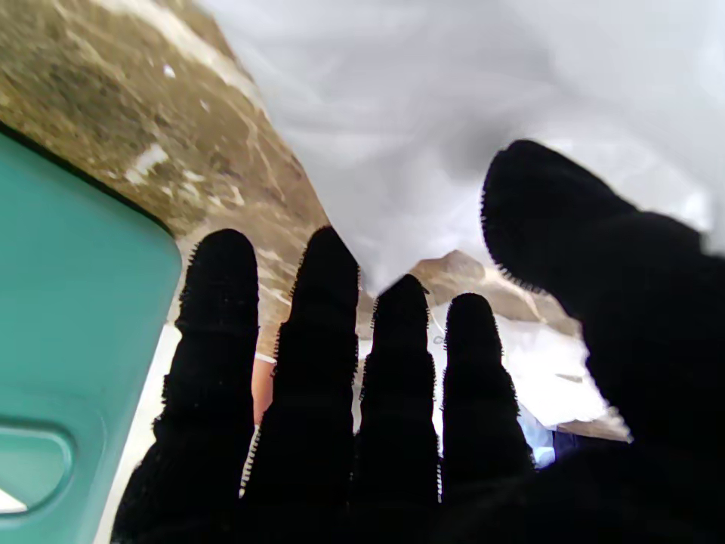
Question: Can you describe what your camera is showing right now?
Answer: Black, fuzzy-edged fingers reach across the view in front of a brown veined surface, crumpled whitish plastic-like material and a smooth teal object on the left.

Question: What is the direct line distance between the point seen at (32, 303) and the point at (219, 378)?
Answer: 10.3 centimeters

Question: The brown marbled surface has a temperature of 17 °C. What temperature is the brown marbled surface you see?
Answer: 17 °C

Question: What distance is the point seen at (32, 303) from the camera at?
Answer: 15.3 centimeters

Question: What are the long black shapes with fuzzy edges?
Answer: The fingers of your gripper

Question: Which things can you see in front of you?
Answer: I see black gripper fingers, a teal object, a brown marbled surface and whitish sheet-like material.

